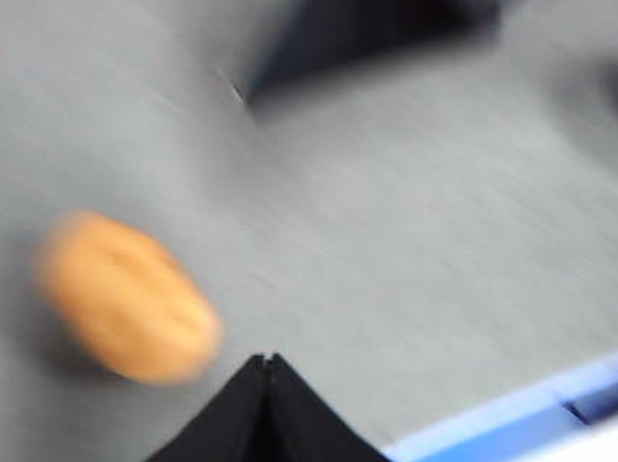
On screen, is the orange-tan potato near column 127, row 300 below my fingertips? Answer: no
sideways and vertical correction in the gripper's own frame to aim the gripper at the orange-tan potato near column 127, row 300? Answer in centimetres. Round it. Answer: 6 cm to the left / 6 cm down
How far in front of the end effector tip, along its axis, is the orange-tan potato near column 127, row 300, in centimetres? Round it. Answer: 17 cm
